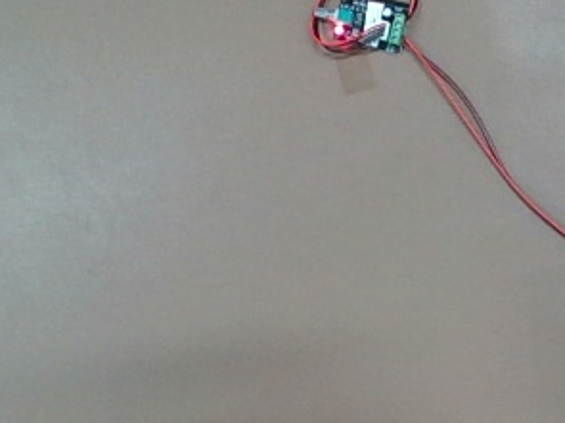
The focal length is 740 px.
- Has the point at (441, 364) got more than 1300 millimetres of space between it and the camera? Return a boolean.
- false
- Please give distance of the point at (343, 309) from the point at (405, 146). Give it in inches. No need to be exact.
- 5 inches
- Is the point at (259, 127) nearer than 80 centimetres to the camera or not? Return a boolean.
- true
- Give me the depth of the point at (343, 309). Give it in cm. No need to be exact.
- 55 centimetres
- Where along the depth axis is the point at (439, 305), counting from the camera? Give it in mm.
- 532 millimetres
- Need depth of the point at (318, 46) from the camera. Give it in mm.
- 547 millimetres
